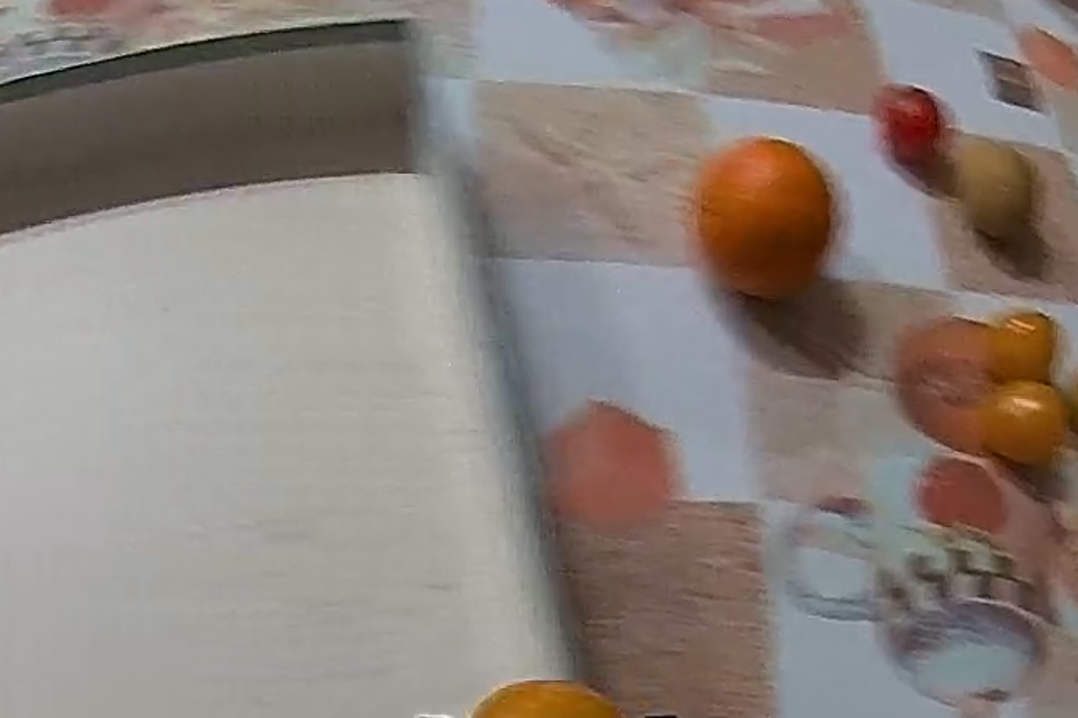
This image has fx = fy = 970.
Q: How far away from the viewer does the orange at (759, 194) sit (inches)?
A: Roughly 8.3 in from the viewpoint.
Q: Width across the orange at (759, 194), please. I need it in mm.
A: 33 mm, roughly.
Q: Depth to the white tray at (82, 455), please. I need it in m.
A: The depth is 0.201 m.
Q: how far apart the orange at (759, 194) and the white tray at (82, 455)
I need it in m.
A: It comes to 0.166 m.
